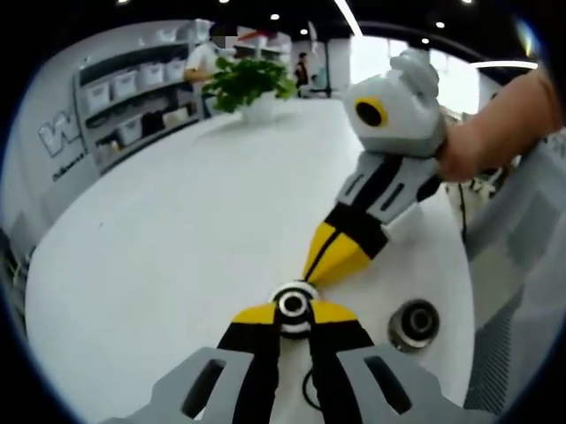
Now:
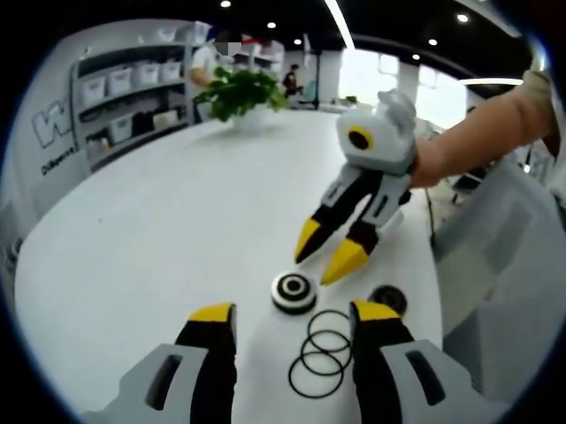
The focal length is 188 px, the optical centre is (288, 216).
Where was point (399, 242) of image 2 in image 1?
[428, 242]
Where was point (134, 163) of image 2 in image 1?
[140, 164]
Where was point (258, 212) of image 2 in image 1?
[263, 210]
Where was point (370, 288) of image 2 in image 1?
[397, 303]
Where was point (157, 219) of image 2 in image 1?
[155, 223]
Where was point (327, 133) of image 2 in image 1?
[342, 121]
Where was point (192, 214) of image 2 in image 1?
[190, 215]
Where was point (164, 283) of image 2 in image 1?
[157, 297]
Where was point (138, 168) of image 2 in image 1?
[143, 168]
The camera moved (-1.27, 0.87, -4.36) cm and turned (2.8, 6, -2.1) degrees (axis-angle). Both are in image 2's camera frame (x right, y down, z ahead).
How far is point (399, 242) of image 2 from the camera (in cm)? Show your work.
Match in image 1: (428, 242)
Lens distortion: too large to triangulate
Depth by eye ~ 23.6 cm
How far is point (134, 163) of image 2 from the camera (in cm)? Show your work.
Match in image 1: (140, 164)
Lens distortion: too large to triangulate
Depth by eye ~ 51.0 cm
